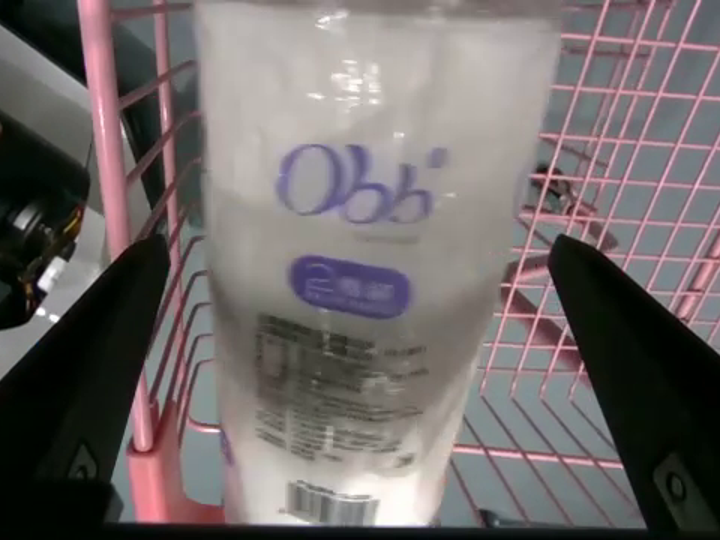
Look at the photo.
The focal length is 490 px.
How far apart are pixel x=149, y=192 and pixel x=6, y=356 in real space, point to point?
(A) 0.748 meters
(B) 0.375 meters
(B)
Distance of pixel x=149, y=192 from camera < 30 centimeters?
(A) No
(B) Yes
(A)
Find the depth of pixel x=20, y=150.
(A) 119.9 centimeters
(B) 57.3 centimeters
(B)
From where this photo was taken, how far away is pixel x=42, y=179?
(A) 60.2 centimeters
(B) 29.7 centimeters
(A)
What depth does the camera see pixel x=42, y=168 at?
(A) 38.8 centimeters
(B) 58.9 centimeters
(B)
